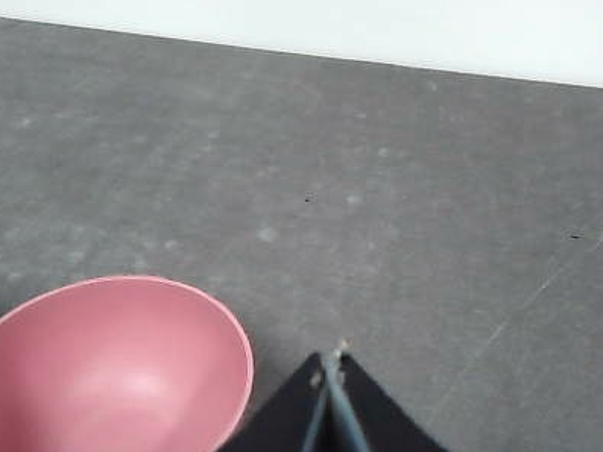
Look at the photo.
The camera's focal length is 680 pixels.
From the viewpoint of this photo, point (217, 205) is 58 centimeters away.
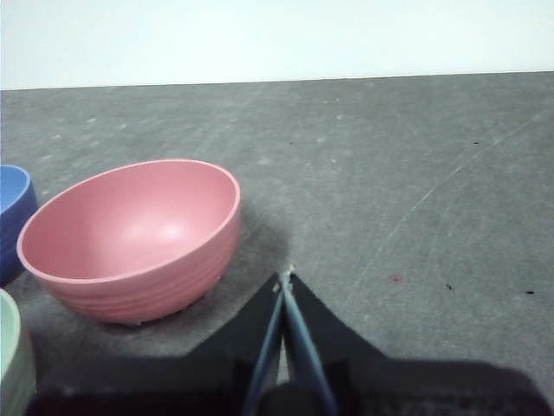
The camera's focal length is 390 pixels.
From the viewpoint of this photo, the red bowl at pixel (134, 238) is 34 centimeters away.
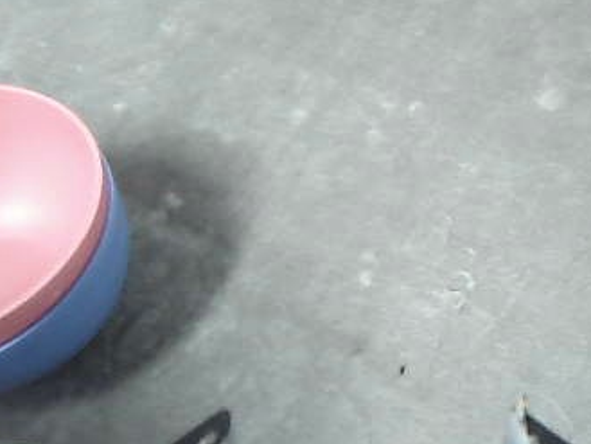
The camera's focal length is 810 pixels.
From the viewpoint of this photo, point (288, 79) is 50 centimeters away.
